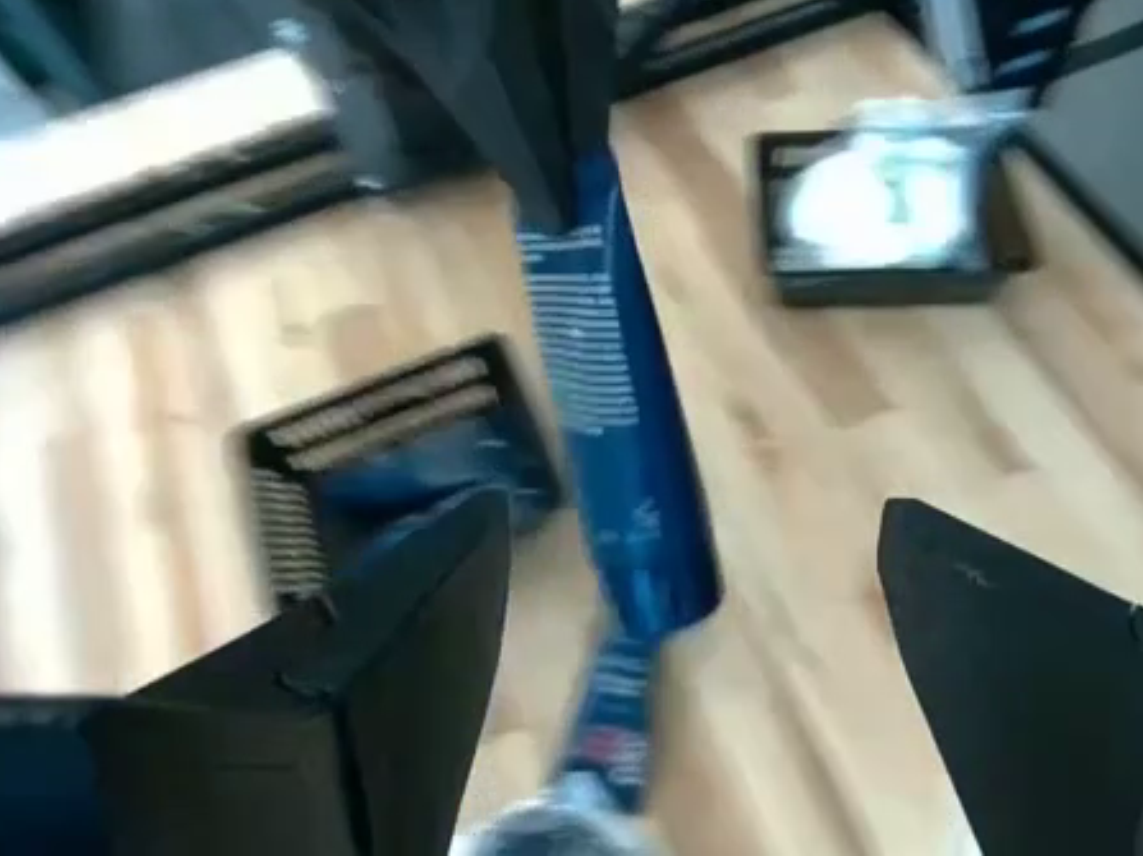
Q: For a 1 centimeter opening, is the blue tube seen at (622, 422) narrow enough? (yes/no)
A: No.
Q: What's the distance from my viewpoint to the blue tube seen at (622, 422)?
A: Approx. 17.2 centimeters.
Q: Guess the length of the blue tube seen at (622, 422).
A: Approx. 9.1 centimeters.
